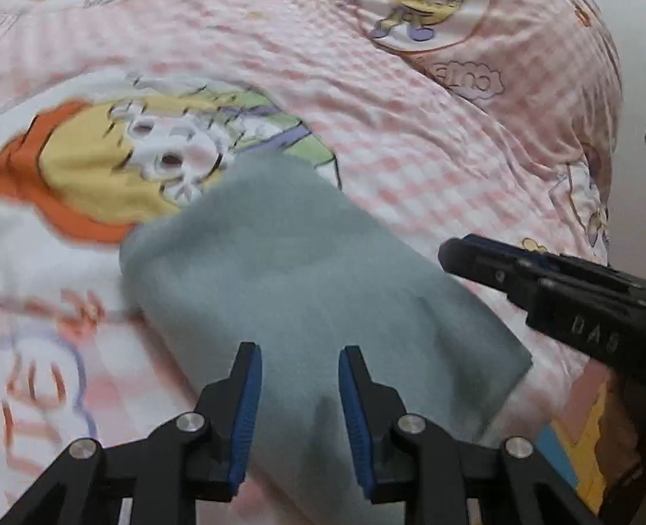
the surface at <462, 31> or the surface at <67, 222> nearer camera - the surface at <67, 222>
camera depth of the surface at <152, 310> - 14.7 cm
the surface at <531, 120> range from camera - 52.7 cm
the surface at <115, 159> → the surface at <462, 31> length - 62.9 cm
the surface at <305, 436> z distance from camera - 12.2 cm
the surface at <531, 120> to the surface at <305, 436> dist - 63.9 cm
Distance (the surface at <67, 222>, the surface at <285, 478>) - 18.6 cm
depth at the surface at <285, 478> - 11.9 cm
